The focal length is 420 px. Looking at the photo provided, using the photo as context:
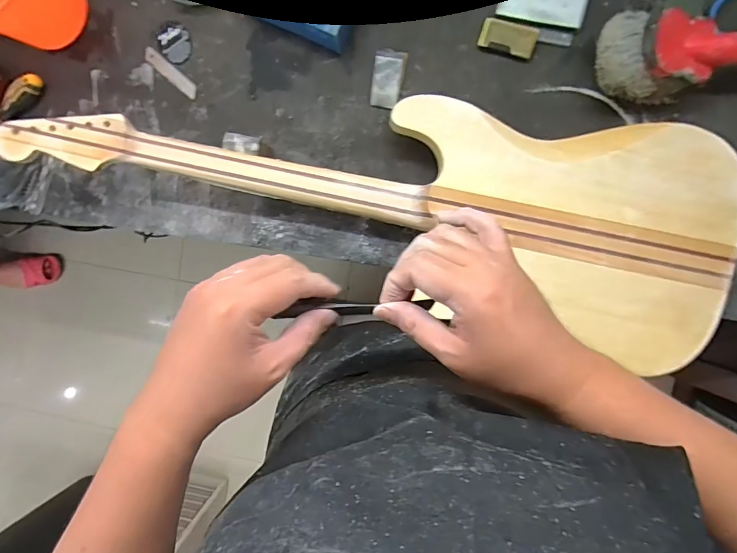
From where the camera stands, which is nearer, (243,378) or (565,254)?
(243,378)

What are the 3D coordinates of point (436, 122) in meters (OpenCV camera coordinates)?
(0.084, -0.195, 0.531)

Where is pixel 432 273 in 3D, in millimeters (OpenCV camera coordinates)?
(42, -2, 284)

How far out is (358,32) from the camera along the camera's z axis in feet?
1.948

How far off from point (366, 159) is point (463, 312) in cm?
38.9

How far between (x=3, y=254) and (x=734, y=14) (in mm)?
2033

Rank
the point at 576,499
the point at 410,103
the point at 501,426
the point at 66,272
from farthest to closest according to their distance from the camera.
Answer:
the point at 66,272 → the point at 410,103 → the point at 501,426 → the point at 576,499

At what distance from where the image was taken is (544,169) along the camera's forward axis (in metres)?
0.545

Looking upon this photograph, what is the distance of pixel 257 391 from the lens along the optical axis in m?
0.283

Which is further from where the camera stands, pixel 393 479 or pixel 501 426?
pixel 501 426

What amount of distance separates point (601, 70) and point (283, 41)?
1.392 feet

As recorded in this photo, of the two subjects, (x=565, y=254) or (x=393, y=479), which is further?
(x=565, y=254)

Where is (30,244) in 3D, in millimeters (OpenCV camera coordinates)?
(-1263, -117, 1477)

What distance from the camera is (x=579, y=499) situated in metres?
0.198

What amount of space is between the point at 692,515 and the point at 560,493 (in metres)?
0.057

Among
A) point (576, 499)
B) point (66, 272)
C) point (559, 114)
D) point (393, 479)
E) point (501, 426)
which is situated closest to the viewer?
point (576, 499)

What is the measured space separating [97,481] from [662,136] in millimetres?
685

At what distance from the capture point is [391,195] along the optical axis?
0.558 metres

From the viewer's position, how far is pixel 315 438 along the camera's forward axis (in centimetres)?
30.8

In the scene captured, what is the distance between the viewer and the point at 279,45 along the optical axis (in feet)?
1.982

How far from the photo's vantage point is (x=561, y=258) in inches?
21.44

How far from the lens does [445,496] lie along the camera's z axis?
204 millimetres

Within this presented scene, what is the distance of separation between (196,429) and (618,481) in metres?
0.248
